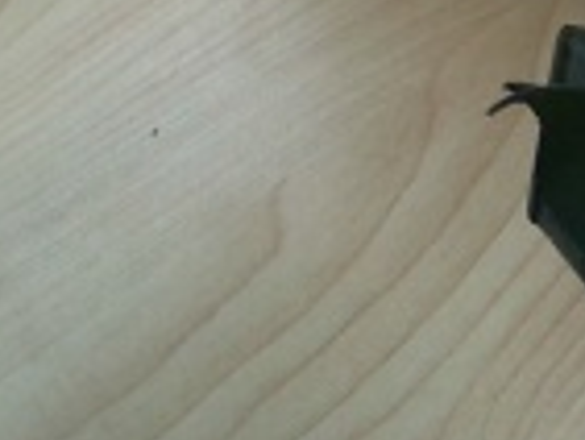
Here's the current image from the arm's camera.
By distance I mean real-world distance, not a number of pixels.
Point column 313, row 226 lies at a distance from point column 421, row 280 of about 1.1 inches.
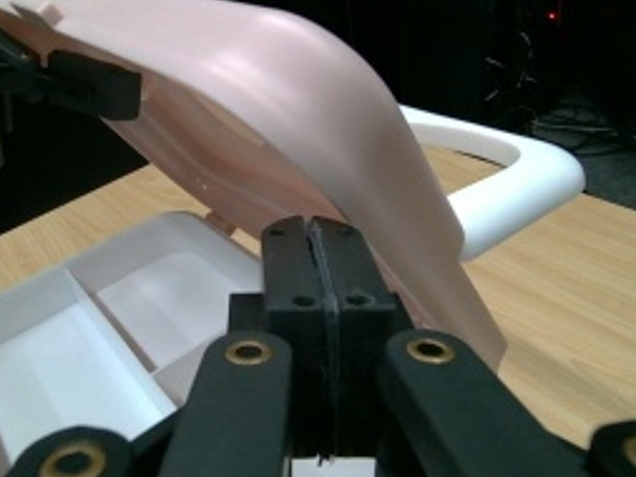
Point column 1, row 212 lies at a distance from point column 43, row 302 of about 29.9 inches.
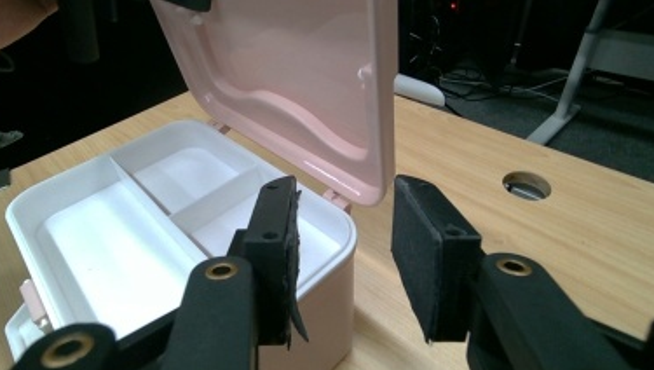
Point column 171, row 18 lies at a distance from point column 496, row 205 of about 14.3 inches.
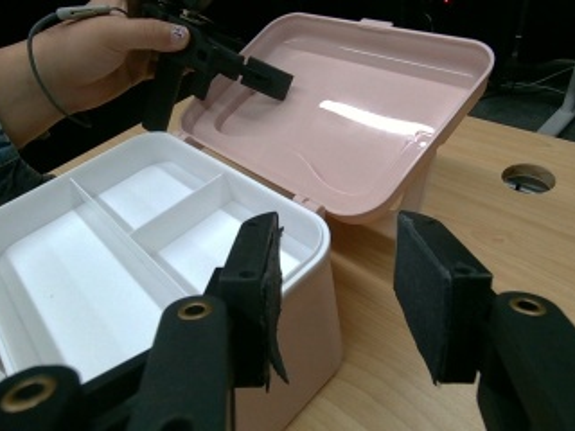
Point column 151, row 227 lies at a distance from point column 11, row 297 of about 3.8 inches.
